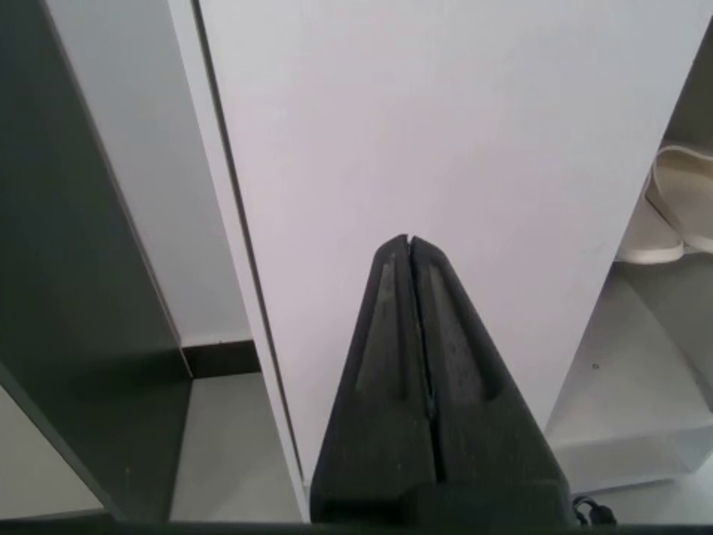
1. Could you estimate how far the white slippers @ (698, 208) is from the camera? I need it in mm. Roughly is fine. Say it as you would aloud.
Four hundred twenty-one millimetres.
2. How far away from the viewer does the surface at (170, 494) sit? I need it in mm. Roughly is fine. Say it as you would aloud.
Five hundred seventy-two millimetres.
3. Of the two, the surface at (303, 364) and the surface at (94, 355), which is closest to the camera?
The surface at (303, 364).
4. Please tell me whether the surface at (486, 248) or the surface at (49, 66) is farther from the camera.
The surface at (49, 66).
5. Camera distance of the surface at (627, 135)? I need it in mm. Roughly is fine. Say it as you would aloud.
Two hundred fifty-one millimetres.
